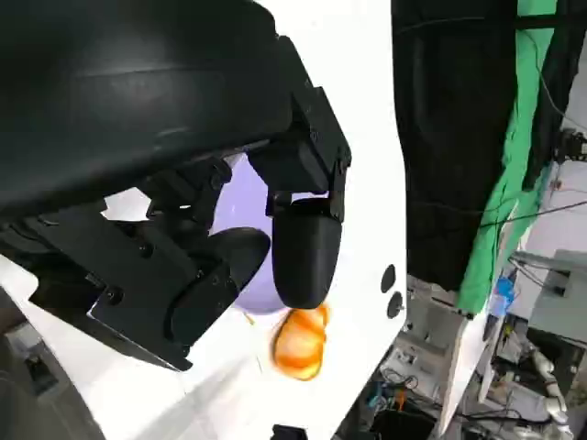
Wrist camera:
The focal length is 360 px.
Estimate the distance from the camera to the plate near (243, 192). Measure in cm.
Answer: The range from the camera to the plate near (243, 192) is 34.8 cm.
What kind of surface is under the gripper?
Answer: It is a plain white tabletop.
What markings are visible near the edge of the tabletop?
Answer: There are two dark oval spots close together near the edge.
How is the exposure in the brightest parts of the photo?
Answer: Very bright and washed out
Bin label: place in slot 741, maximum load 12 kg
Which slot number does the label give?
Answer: The label gives slot 741.
